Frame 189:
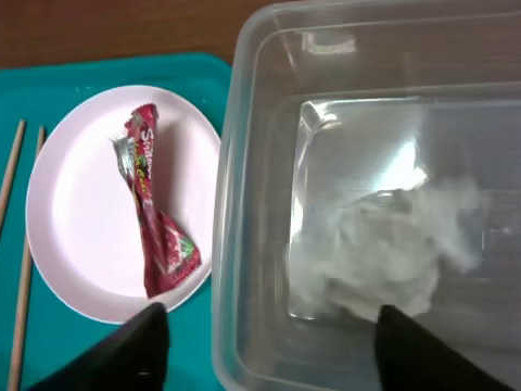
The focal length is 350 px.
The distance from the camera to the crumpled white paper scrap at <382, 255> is 0.24 metres.
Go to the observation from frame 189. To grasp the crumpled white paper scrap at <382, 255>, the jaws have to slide right.
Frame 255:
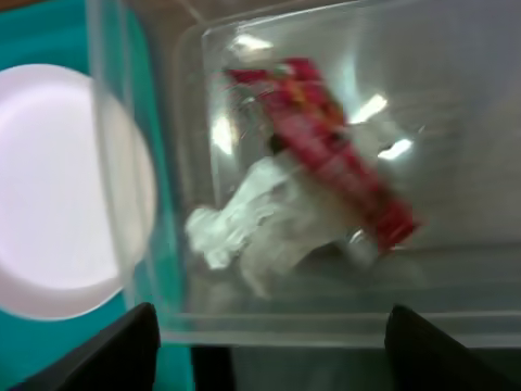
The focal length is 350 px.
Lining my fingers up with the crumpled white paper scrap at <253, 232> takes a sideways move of 0.01 metres left.
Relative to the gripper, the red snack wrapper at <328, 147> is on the right.
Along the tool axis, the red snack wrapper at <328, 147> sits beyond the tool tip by 0.09 metres.
